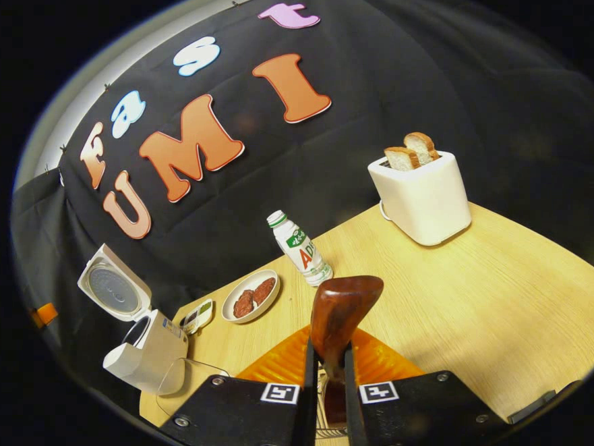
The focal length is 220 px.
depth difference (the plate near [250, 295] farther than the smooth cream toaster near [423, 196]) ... 11.2 inches
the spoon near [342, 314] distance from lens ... 3.3 inches
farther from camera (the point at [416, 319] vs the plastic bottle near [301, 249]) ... the plastic bottle near [301, 249]
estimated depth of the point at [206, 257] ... 33.7 inches
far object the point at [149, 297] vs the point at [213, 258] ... the point at [213, 258]
